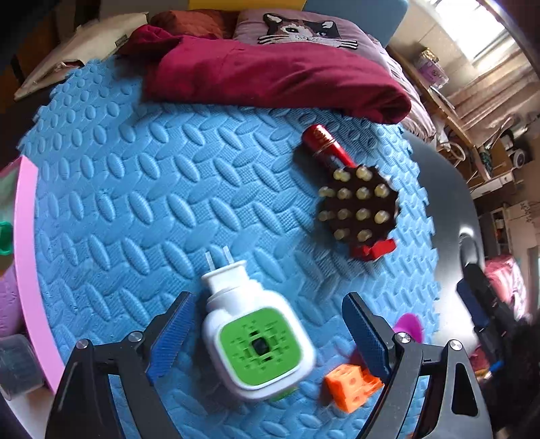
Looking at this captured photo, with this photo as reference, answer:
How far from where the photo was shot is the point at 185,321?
0.098m

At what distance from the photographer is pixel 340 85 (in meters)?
0.165

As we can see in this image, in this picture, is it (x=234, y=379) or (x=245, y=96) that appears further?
(x=245, y=96)

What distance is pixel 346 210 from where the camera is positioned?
0.455 feet

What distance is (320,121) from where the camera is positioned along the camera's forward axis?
0.202 m

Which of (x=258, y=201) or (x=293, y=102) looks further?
(x=293, y=102)

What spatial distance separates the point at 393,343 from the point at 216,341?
0.081 m

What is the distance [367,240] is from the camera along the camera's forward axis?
0.445 ft

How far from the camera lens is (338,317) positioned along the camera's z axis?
15.3 centimetres

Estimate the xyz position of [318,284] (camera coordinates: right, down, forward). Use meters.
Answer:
(0.039, 0.038, 0.154)

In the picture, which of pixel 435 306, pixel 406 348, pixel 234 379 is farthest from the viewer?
pixel 435 306

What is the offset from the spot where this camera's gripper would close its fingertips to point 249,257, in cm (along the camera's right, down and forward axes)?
(-1.3, -2.0, 1.3)

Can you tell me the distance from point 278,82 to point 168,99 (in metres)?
0.110

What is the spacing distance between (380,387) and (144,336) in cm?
18.8

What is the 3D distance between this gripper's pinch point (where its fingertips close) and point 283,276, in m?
0.021

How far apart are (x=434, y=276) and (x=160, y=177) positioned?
1.085 ft

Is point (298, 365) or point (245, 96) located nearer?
point (298, 365)

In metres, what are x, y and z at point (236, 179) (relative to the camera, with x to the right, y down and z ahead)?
(-0.025, -0.043, 0.154)

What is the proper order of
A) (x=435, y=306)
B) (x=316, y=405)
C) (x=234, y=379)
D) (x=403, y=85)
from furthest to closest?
(x=403, y=85) → (x=435, y=306) → (x=316, y=405) → (x=234, y=379)

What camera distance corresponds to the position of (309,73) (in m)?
0.165

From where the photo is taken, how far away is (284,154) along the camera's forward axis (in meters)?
0.174

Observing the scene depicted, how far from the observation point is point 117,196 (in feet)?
0.405

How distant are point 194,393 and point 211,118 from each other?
22.5 centimetres

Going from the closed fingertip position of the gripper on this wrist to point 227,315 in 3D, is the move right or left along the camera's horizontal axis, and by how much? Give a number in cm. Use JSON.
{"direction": "left", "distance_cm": 2.1}

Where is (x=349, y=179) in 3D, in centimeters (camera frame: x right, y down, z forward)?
(5.8, -4.0, 13.7)

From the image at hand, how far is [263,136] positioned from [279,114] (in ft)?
0.132

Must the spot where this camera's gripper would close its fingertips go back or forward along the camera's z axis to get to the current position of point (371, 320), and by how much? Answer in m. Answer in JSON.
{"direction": "back", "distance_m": 0.049}
